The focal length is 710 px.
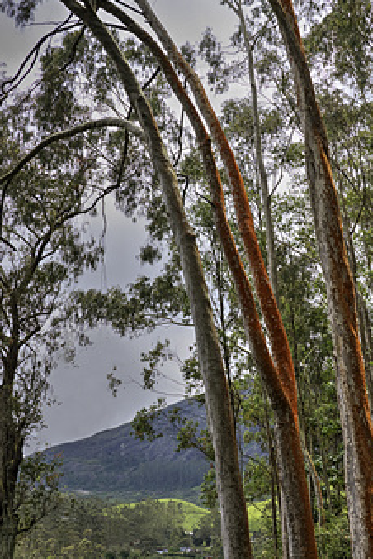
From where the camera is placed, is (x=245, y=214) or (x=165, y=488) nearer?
(x=245, y=214)

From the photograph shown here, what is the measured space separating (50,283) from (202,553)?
25.5 meters

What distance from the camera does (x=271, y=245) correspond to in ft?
38.5

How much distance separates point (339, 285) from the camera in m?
6.30

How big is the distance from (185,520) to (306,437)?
83.6 ft

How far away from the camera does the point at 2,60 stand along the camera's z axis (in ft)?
37.0

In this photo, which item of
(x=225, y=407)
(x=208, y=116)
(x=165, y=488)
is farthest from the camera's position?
(x=165, y=488)

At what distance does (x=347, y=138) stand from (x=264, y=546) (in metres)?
9.07

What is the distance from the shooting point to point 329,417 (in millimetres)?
18132

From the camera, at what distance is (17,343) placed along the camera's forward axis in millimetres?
13050

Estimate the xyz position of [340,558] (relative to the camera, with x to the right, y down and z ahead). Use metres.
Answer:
(2.45, 4.39, 11.42)

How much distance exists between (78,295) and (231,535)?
26.6ft

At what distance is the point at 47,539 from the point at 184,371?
10853 millimetres

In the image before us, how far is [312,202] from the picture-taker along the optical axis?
674 centimetres

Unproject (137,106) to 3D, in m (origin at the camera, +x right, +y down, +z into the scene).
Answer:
(-0.59, -2.09, 8.52)

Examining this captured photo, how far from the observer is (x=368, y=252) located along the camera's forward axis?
60.6 ft

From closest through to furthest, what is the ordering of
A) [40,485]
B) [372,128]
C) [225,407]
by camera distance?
[225,407] < [40,485] < [372,128]

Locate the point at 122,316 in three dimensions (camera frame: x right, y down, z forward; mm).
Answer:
(-1343, 778, 15300)

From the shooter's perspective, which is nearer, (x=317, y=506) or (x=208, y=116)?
(x=208, y=116)

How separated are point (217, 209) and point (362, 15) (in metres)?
5.79

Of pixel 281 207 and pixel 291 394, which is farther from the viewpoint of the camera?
pixel 281 207

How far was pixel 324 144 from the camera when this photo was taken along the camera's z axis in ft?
21.7

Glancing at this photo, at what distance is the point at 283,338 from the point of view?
27.7 feet
